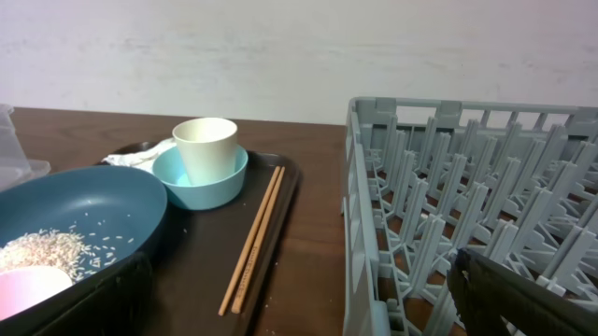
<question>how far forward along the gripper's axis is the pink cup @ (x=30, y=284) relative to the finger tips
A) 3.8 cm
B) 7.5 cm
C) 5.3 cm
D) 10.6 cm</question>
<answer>B</answer>
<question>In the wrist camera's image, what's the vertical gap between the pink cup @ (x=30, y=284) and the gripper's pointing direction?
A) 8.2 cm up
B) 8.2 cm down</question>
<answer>B</answer>
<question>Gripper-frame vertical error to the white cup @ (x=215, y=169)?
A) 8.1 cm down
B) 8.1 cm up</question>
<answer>A</answer>
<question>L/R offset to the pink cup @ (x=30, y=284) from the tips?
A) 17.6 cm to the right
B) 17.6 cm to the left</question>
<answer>B</answer>
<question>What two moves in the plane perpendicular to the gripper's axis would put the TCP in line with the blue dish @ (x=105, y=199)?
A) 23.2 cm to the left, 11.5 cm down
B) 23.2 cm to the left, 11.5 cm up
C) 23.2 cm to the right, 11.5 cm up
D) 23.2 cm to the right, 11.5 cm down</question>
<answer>A</answer>
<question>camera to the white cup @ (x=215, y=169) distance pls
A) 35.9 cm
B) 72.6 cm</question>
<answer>A</answer>
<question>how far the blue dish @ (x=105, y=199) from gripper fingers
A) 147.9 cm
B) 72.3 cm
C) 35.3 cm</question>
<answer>C</answer>
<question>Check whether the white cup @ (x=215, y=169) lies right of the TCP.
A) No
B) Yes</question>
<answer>A</answer>
